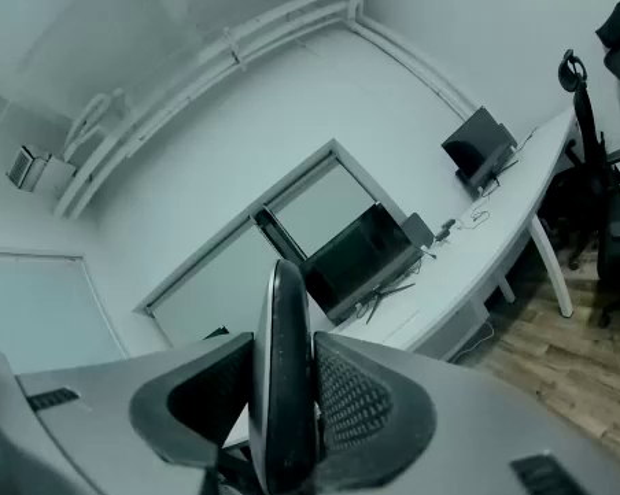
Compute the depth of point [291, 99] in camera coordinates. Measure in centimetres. Roughly 144.3 cm from the viewpoint.
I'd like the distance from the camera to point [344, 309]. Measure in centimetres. 111.6 cm, roughly.
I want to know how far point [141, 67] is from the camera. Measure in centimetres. Estimated at 97.6 cm.
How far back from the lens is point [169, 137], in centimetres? Approximately 145.9 cm.
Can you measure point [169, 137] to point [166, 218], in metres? Approximately 0.768 m.
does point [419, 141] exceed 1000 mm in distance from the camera Yes
